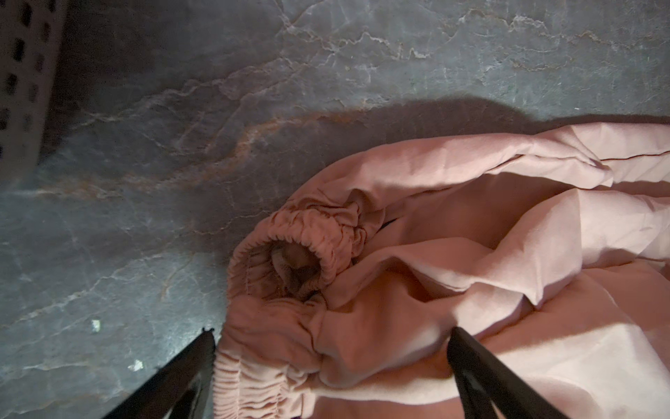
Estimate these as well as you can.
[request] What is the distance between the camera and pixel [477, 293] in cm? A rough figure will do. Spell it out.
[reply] ten centimetres
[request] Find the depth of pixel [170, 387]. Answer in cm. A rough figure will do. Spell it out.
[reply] seven centimetres
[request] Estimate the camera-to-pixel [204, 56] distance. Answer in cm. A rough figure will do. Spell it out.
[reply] twelve centimetres
